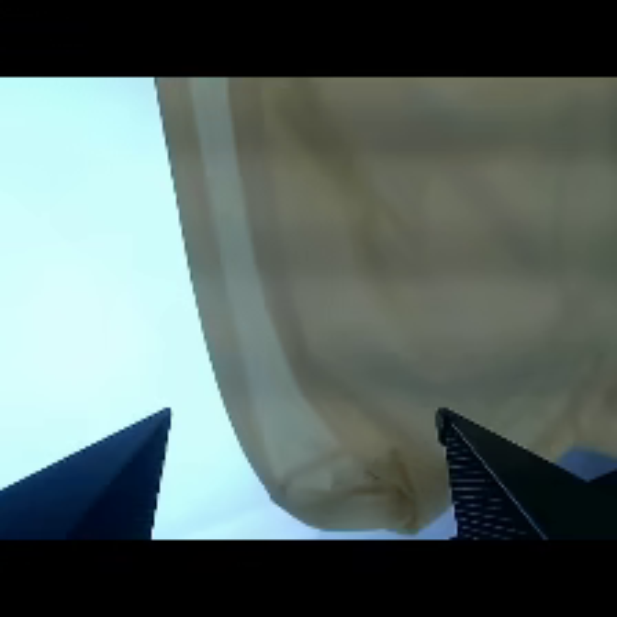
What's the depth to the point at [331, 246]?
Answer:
40.8 centimetres.
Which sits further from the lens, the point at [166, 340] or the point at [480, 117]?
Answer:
The point at [480, 117].
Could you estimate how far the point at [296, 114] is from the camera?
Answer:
40.4 centimetres.
